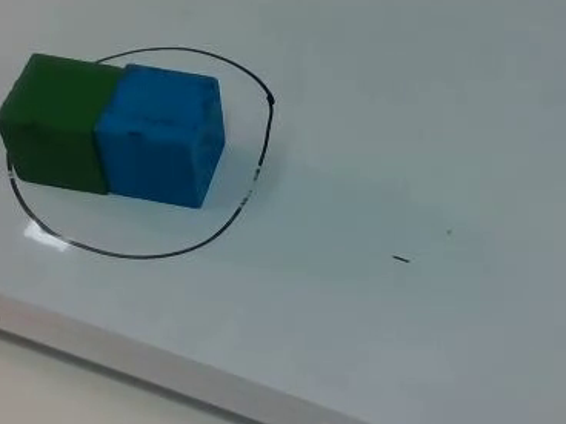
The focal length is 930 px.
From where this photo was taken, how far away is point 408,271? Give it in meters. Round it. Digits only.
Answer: 0.47
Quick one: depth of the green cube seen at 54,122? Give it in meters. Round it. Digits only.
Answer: 0.46
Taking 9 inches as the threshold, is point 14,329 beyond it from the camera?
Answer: yes
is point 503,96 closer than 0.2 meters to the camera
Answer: no
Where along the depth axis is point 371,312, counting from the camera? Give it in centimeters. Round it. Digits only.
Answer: 45
